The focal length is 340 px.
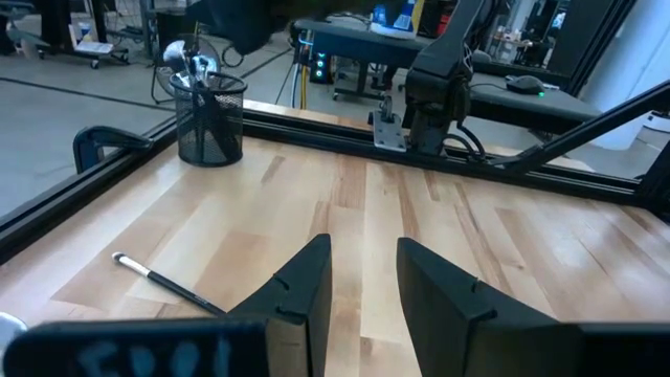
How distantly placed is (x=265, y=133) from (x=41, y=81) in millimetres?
3415

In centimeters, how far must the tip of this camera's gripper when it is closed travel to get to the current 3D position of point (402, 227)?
28.0

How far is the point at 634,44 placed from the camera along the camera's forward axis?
3.177m

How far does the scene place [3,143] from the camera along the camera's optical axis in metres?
1.946

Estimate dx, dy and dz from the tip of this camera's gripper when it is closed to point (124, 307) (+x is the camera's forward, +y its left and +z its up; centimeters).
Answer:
(13.1, 16.4, -6.4)

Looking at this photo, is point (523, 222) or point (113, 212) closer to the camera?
point (113, 212)

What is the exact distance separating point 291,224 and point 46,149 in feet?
7.701

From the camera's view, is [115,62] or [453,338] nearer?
[453,338]

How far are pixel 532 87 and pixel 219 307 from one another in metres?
0.930

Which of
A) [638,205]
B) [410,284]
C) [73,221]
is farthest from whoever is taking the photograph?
[638,205]

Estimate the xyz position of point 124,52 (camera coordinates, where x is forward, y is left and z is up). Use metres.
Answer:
(3.456, 2.205, 1.428)

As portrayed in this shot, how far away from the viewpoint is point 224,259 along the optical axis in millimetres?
298

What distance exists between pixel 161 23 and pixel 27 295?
3.717 metres

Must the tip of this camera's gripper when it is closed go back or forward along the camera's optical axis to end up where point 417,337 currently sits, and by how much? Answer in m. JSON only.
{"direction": "back", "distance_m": 0.023}

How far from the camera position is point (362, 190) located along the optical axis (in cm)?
44.1

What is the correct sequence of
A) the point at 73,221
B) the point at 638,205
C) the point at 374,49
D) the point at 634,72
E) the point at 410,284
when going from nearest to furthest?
1. the point at 410,284
2. the point at 73,221
3. the point at 638,205
4. the point at 374,49
5. the point at 634,72

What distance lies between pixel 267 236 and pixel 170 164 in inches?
7.06

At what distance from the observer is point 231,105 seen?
0.416 m

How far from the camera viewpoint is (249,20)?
0.288 meters

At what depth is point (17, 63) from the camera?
310.4cm

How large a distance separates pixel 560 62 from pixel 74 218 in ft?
13.747

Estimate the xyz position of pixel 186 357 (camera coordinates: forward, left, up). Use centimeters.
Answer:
(3.6, 1.6, -1.8)

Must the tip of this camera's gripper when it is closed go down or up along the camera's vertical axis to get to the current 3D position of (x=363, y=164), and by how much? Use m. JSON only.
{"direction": "up", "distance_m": 0.058}

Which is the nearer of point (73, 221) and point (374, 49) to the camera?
point (73, 221)

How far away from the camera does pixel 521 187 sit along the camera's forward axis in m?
0.521

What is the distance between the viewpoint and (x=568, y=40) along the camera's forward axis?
10.880ft

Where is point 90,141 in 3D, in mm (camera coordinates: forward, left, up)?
(388, 287, 57)
